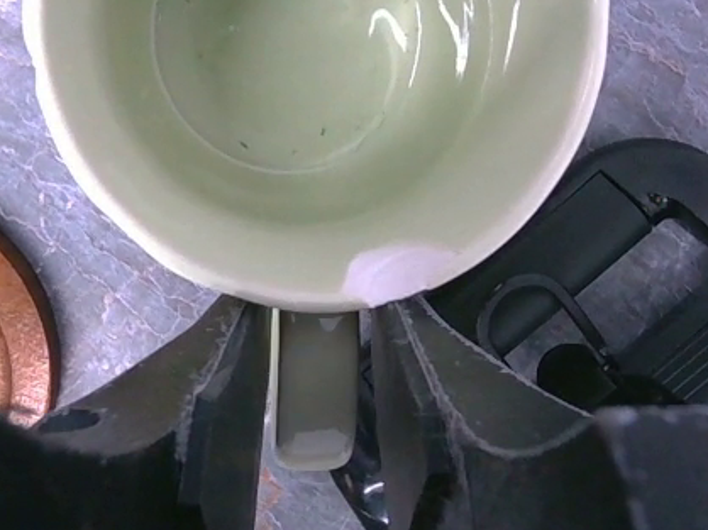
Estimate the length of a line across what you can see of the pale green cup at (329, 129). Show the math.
Physical span ≈ 7.8 cm
Edge pixels: (51, 129), (585, 129)
Span in the image = 585 − 51 = 534 px
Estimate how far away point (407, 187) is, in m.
0.132
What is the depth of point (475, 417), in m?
0.074
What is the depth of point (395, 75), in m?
0.146
